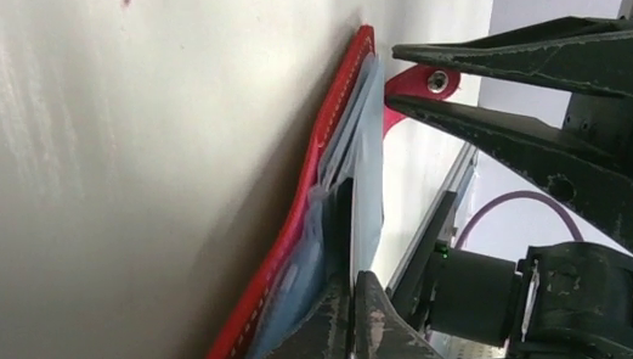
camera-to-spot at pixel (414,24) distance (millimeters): 246
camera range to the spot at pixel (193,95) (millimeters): 101
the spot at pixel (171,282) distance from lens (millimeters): 106
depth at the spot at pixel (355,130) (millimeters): 165
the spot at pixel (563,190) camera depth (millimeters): 168
